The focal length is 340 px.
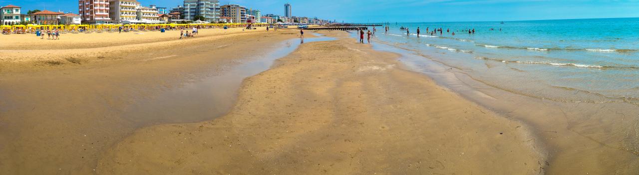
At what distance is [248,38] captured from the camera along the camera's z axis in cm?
4091

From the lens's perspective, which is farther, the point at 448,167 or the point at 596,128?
the point at 596,128

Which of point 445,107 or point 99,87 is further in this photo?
point 99,87

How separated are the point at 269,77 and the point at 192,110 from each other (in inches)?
179

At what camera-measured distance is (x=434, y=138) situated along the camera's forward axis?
5.53 m

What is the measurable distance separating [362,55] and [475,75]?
8.35 m

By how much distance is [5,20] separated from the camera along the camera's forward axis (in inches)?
2881

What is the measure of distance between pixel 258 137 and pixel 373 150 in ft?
5.95

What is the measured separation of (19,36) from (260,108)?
35029 millimetres

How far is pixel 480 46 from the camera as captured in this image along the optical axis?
96.7 ft

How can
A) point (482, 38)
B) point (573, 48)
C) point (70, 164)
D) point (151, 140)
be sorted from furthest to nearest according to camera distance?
1. point (482, 38)
2. point (573, 48)
3. point (151, 140)
4. point (70, 164)

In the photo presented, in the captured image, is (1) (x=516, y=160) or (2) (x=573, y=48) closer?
(1) (x=516, y=160)

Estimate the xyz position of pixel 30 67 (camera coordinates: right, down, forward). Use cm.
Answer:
(-1072, -75, 1266)

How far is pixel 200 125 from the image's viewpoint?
6.04m

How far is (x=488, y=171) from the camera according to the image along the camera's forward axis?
4406mm

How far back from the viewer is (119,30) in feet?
148

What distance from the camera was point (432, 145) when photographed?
521 cm

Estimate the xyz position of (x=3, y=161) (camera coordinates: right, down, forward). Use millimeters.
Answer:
(-4063, 947, 4398)

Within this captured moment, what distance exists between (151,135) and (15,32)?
144 ft

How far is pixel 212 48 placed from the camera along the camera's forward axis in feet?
79.0

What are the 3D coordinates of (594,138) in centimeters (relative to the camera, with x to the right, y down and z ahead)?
(453, 83, 563)

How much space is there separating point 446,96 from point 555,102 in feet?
8.12

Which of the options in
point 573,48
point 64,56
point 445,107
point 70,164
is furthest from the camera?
point 573,48
